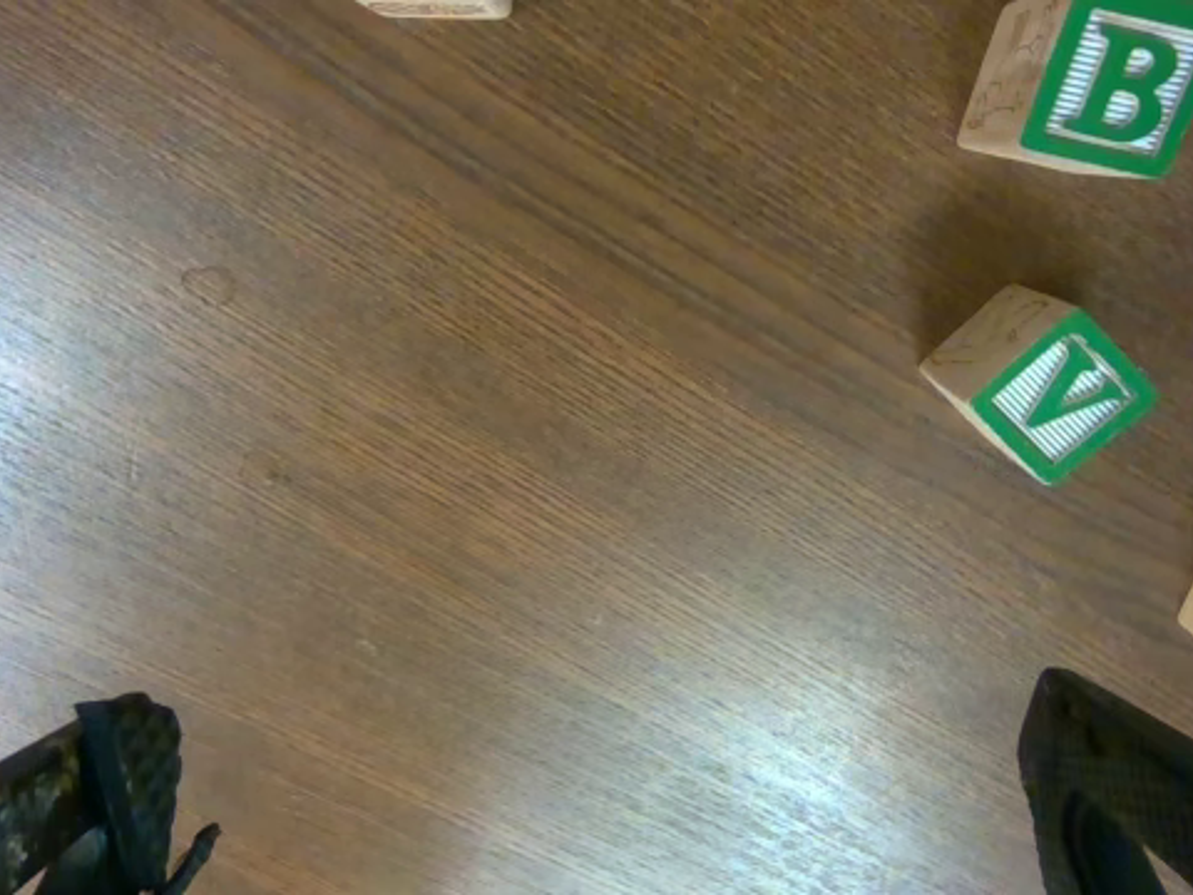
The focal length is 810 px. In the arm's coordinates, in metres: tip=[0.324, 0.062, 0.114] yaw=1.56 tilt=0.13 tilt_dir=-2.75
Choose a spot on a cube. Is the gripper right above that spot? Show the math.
Cube: pixel (1030, 369)
Where the gripper would land: (597, 423)
Offset right in the image ≈ 0.093 m
Offset up in the image ≈ 0.024 m
Image right, in the arm's axes = (cos(yaw), sin(yaw)) = (cos(1.56), sin(1.56)) = (0.011, 1.000)
Image up, in the arm's axes = (-sin(yaw), cos(yaw)) = (-1.000, 0.011)
Move = offset right × image right + offset up × image up = 0.093 × (0.011, 1.000) + 0.024 × (-1.000, 0.011) = (-0.023, 0.093) m
Target = tip + move = (0.324, 0.062) + (-0.023, 0.093) = (0.301, 0.155) m
Length of the move = √((-0.023)² + 0.093²) = 0.096 m
Lined up (within 0.02 m)? 0.096 ≥ 0.02, so no
